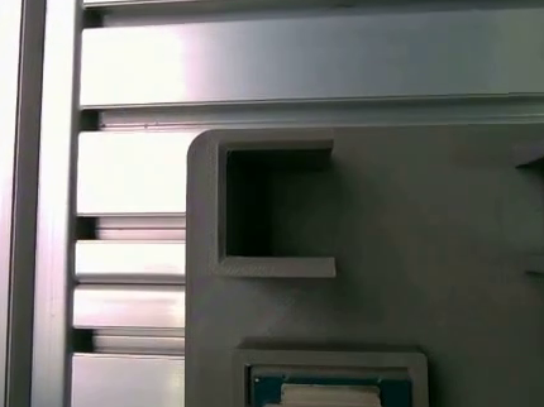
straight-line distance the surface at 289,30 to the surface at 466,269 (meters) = 0.098
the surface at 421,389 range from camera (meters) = 0.149
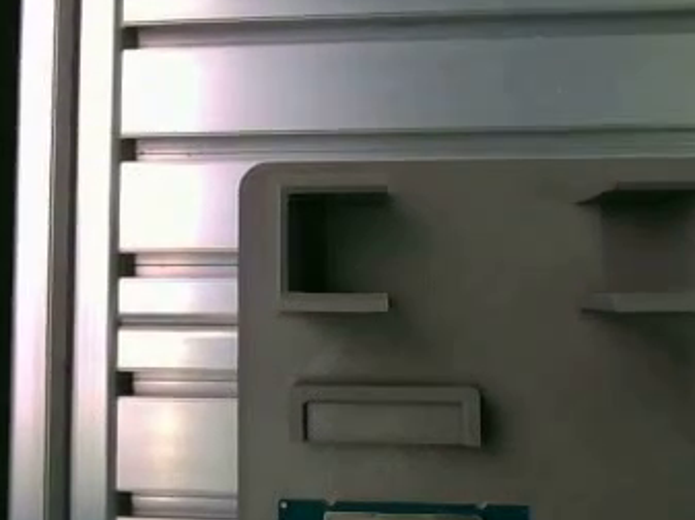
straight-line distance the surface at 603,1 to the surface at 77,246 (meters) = 0.194
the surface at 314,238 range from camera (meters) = 0.269
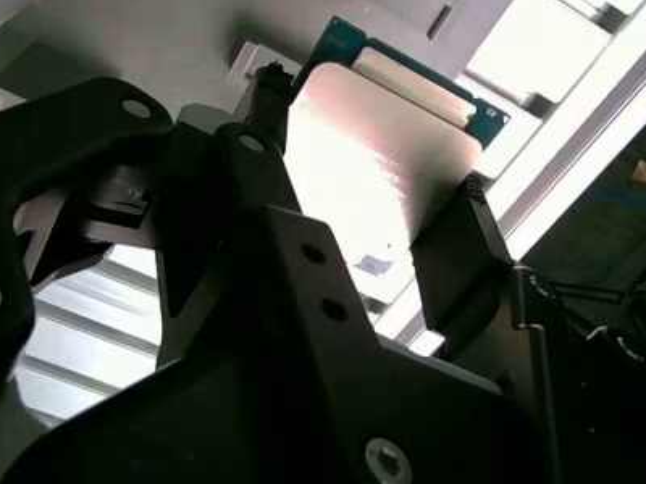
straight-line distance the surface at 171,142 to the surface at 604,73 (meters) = 0.187
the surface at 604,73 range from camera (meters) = 0.237
